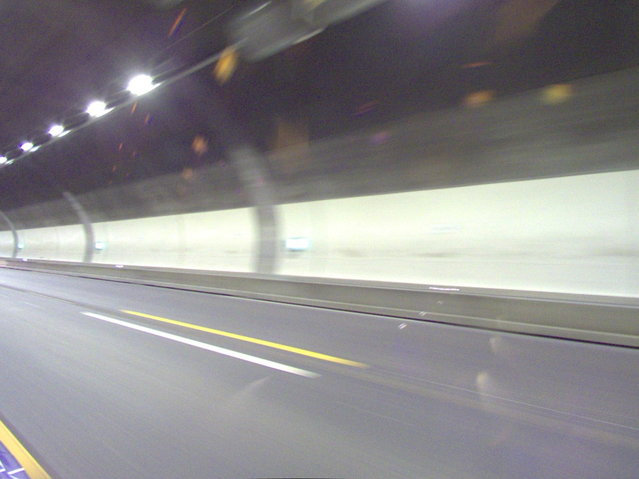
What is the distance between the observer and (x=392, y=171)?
13529 mm

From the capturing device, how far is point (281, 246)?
1714 centimetres

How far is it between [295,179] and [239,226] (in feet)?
14.4

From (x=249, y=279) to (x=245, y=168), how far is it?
8272 mm

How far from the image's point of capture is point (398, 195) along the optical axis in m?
13.7

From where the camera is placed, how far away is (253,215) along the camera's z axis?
1836 centimetres

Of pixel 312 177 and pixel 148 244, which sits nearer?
pixel 312 177

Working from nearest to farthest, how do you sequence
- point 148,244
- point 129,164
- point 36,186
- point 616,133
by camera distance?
point 616,133, point 129,164, point 148,244, point 36,186

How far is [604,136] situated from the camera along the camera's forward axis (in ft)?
32.6

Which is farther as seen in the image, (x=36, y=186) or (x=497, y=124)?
(x=36, y=186)

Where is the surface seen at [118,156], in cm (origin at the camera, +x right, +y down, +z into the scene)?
(-1150, -462, 2222)

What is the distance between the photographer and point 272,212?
17588 millimetres

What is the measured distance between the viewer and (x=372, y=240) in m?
14.4

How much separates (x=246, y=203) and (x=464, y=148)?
1015 cm

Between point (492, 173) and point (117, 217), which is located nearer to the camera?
point (492, 173)

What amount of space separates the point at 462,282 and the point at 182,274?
8.80 m

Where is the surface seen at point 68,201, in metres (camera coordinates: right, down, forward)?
(-20.12, -2.93, 30.89)

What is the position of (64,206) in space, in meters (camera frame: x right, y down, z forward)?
(-21.16, -2.63, 32.01)

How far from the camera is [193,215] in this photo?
21418 millimetres

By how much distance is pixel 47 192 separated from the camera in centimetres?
3189

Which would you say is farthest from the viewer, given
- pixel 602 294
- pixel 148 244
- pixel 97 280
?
pixel 148 244

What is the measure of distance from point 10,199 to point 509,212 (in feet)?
148

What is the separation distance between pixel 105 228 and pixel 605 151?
29274mm
